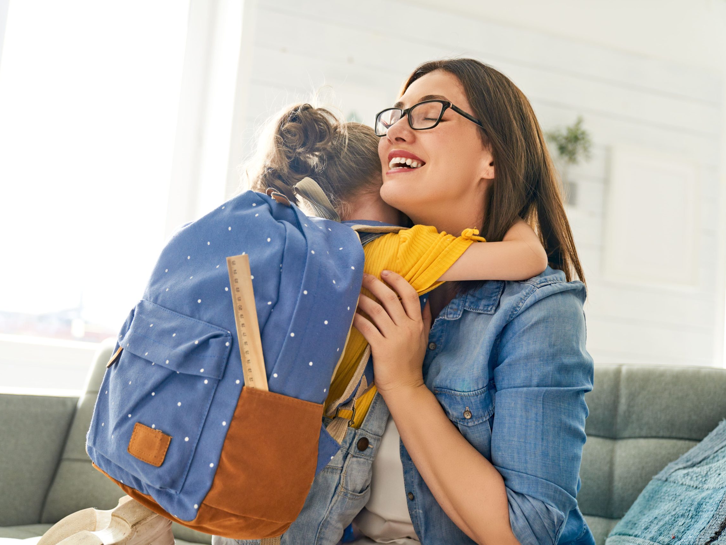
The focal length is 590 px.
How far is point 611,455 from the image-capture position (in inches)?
61.8

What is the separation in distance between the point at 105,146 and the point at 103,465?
2247 millimetres

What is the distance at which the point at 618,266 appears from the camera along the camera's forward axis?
3172 mm

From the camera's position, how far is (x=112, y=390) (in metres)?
0.82

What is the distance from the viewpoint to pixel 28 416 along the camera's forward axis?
1.60 m

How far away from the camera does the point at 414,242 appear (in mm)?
968

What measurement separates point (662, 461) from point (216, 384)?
4.09 feet

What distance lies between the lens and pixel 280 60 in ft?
8.69

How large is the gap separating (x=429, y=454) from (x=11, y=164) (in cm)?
242

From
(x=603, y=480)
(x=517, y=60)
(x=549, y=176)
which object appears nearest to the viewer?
(x=549, y=176)

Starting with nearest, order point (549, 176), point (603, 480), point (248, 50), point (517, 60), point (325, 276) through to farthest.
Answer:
point (325, 276)
point (549, 176)
point (603, 480)
point (248, 50)
point (517, 60)

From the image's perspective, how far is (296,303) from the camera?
778 mm

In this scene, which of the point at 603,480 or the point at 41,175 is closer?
the point at 603,480

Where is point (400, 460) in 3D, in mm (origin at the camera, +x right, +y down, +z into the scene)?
(62, 311, 982)

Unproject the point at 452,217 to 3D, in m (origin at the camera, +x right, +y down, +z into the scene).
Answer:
(0.17, -0.11, 1.14)

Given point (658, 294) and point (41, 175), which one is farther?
point (658, 294)

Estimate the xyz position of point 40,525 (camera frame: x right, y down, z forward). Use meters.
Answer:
(-0.86, 0.67, 1.57)

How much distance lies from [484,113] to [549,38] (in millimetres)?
2356

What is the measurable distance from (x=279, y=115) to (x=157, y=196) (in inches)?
71.7

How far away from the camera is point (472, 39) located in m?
3.01

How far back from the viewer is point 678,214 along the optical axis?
10.8 feet

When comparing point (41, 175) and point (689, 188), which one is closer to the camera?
point (41, 175)

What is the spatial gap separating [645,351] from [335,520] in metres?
2.79
